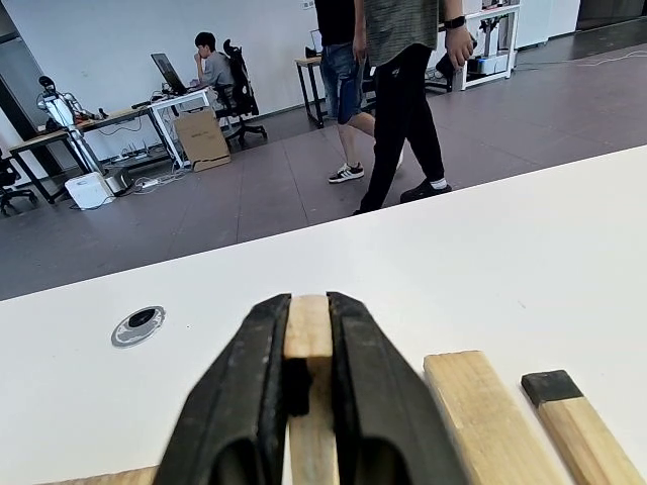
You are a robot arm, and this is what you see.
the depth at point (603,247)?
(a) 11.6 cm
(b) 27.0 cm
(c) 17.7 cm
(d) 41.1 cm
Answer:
b
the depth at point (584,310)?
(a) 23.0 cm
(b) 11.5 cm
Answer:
a
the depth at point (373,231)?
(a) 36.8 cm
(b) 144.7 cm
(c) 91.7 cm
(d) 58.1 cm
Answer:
a
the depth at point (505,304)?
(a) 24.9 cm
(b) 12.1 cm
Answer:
a
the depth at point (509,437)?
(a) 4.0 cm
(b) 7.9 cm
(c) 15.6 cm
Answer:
c
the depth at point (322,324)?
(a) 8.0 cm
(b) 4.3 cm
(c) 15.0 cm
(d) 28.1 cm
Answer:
a
